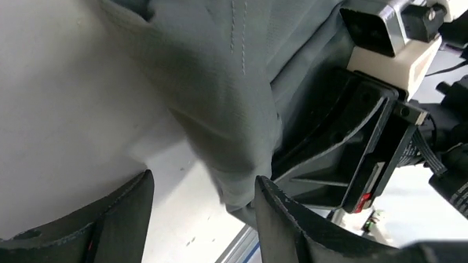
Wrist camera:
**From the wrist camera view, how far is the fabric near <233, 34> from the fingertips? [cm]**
7 centimeters

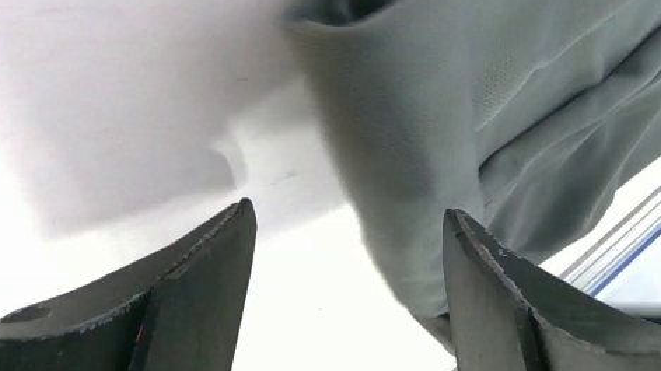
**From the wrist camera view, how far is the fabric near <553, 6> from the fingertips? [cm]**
11 centimeters

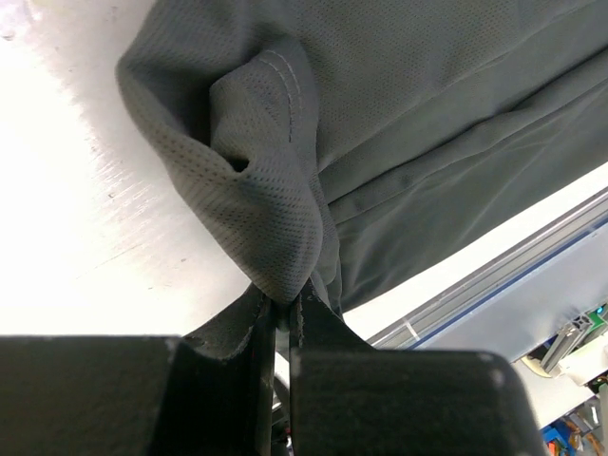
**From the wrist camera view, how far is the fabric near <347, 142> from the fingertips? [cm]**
6 centimeters

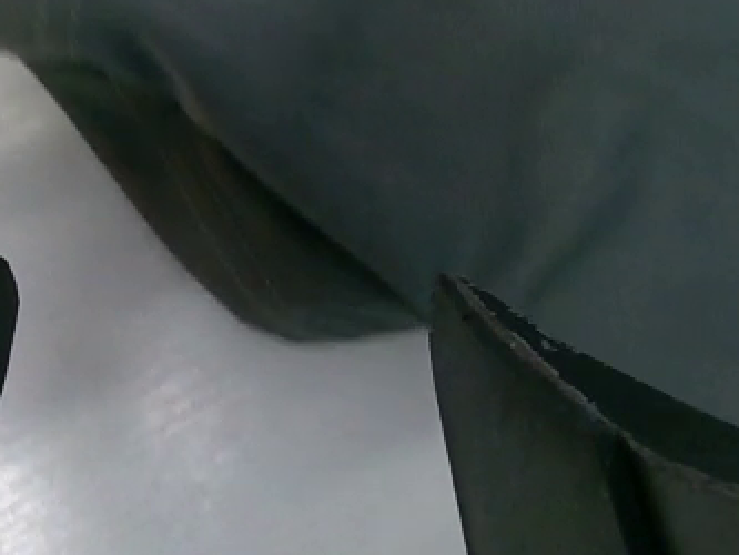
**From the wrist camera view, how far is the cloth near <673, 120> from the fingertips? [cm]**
14 centimeters

